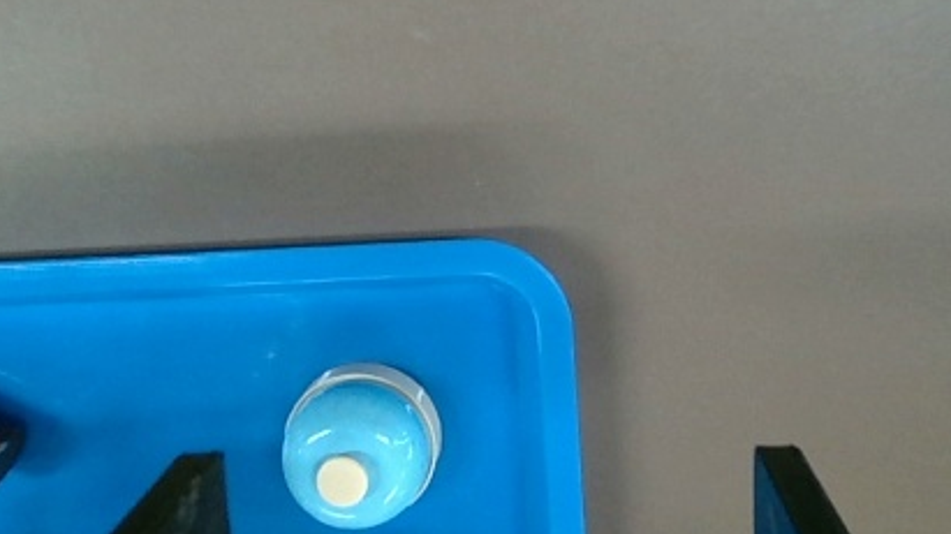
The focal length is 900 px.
In a straight line, how far is the bells seen at column 359, row 445 from the fingertips in centimeters?
=> 20.0 centimeters
